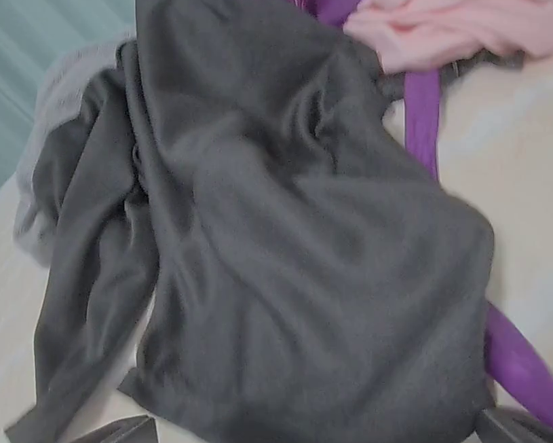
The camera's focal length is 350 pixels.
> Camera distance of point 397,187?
Approximately 12.2 cm
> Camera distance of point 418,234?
Approximately 10.6 cm
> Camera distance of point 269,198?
Approximately 13.5 cm
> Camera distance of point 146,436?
Approximately 9.2 cm
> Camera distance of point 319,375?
Approximately 10.3 cm
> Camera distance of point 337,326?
Approximately 10.6 cm
